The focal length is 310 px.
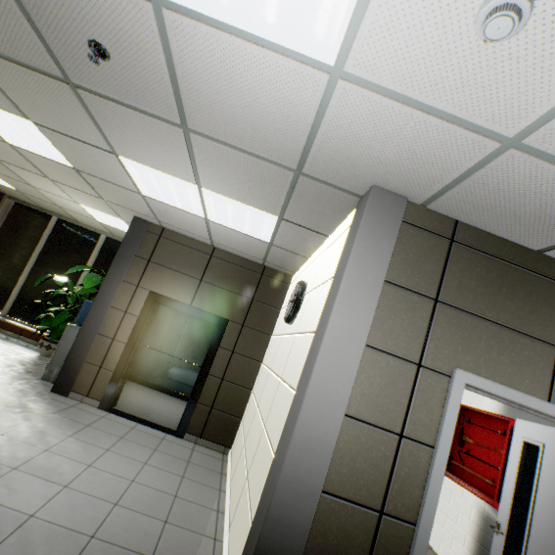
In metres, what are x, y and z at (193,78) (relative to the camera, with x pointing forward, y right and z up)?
(2.05, -0.55, 1.29)

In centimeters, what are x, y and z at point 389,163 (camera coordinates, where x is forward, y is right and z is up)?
(220, 76, 77)

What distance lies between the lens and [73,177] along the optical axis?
4.81 meters

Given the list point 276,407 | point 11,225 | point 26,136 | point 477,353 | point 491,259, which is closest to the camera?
point 477,353

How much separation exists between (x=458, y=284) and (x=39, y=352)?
8361 mm

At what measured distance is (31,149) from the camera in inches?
168

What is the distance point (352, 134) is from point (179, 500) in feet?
12.8

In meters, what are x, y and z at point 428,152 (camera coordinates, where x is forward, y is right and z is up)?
(1.99, 0.92, 0.77)

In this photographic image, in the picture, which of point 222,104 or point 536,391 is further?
point 536,391

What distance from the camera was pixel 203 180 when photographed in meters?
3.39

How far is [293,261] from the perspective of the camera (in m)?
5.04

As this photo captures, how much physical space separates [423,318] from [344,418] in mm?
927

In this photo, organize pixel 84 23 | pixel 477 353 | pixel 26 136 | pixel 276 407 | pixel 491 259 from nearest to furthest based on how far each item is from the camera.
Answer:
pixel 84 23, pixel 477 353, pixel 491 259, pixel 276 407, pixel 26 136

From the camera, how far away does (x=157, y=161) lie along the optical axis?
132 inches

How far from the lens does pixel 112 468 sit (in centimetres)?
341

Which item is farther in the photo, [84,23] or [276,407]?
[276,407]

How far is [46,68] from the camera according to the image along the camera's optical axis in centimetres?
245

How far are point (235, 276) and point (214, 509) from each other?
352 centimetres

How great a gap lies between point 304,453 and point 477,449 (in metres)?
3.89

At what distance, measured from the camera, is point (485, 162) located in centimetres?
194

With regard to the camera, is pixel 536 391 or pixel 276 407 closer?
pixel 536 391

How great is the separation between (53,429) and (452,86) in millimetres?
5121

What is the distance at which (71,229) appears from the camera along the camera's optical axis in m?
8.30
